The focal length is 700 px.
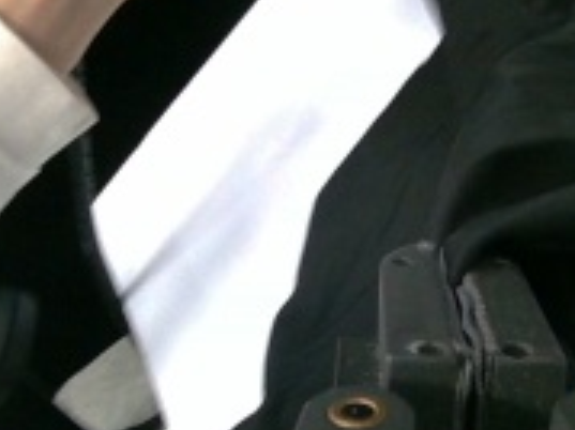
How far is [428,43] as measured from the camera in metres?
0.373

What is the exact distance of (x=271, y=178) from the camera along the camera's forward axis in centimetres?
42.3

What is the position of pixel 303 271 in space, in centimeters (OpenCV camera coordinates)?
(0.9, 2.8, 34.6)

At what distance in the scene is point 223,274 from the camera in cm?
41.3

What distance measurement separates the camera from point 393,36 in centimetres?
40.1

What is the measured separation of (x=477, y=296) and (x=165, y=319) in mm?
357

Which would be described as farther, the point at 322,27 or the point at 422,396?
the point at 322,27

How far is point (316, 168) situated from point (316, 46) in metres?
0.106

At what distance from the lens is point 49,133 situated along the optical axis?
33.9 cm

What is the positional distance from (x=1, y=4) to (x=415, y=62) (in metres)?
0.199

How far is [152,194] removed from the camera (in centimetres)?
53.1

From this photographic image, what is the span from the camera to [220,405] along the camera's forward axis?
35.7 centimetres

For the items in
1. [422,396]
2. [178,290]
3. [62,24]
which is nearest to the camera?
[422,396]

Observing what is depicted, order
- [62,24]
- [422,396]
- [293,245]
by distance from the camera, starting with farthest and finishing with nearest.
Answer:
1. [293,245]
2. [62,24]
3. [422,396]

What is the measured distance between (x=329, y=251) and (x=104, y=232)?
0.274 meters

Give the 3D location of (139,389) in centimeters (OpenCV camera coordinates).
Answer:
(-33.7, 40.7, 165.3)

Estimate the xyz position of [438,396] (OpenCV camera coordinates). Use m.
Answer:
(0.018, 0.021, 0.080)

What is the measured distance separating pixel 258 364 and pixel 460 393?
0.913ft

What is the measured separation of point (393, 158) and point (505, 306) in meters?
0.248

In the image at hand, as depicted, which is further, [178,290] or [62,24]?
[178,290]

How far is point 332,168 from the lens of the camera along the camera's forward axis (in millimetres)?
382

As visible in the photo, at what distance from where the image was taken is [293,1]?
51.5 cm
